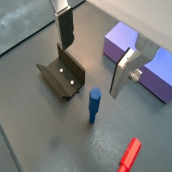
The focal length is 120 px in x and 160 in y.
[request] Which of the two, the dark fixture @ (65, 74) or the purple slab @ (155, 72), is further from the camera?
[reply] The dark fixture.
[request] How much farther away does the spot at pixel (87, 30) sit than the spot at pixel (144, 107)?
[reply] 145 mm.
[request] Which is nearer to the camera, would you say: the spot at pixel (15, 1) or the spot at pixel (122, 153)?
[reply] The spot at pixel (122, 153).
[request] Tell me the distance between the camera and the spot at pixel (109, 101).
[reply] 332 mm.
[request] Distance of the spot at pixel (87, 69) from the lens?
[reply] 382 mm.
